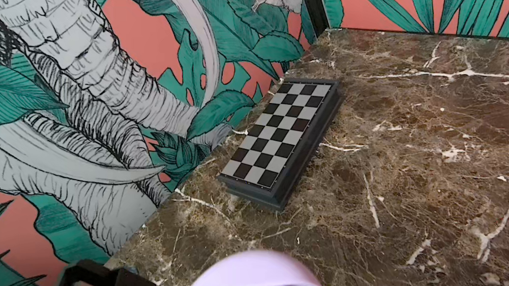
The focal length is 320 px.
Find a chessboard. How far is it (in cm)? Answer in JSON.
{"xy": [262, 172], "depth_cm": 51.8}
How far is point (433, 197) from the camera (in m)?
0.42
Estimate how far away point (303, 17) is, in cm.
81.7
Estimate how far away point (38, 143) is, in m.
0.51
